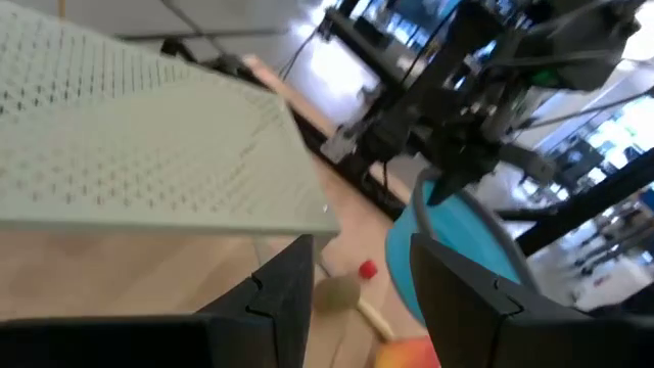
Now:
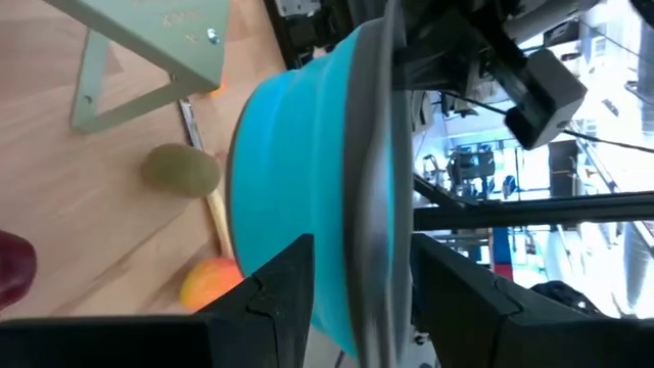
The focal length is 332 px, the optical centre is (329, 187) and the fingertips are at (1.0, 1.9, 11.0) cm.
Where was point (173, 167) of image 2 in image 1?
[330, 294]
